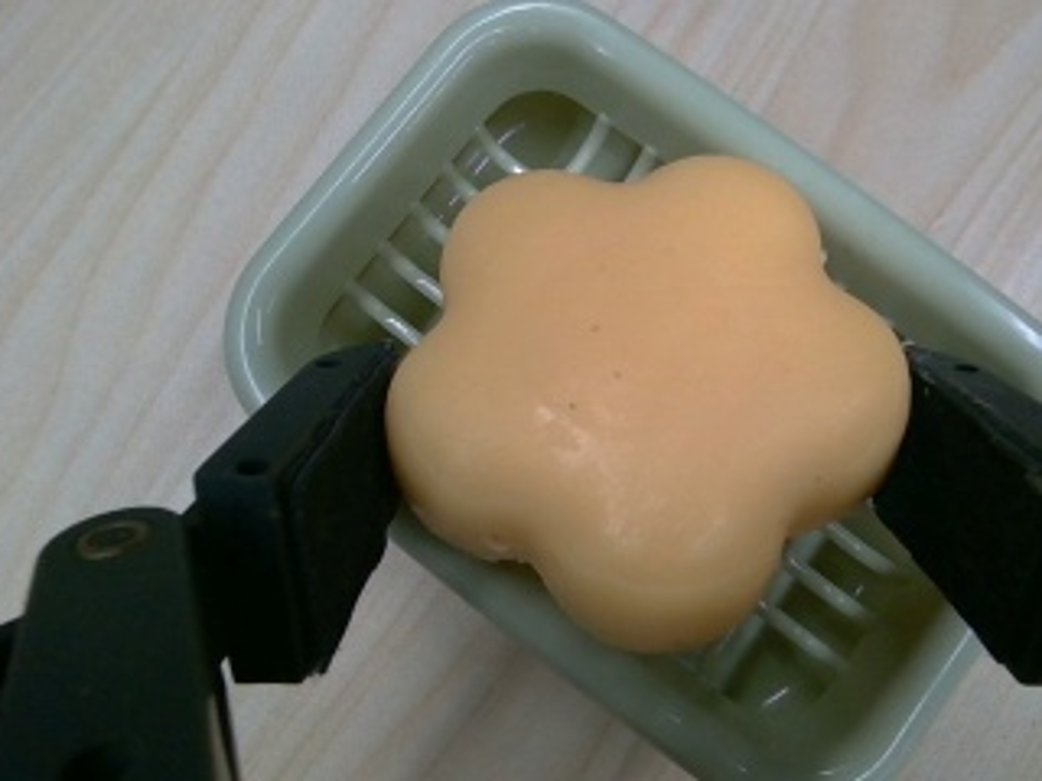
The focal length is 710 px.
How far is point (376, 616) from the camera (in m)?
0.132
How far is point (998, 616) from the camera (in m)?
0.075
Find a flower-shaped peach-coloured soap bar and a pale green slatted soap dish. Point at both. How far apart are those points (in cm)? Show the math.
Flower-shaped peach-coloured soap bar: at (649, 398), depth ≈ 7.7 cm
Pale green slatted soap dish: at (538, 89), depth ≈ 12.2 cm
Difference in the image plane ≈ 5.5 cm
Depth difference = 12.2 - 7.7 = 4.5 cm
Distance = √(difference in the image plane² + depth difference²) = √(5.5² + 4.5²) = 7.1 cm
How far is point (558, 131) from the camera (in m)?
0.129
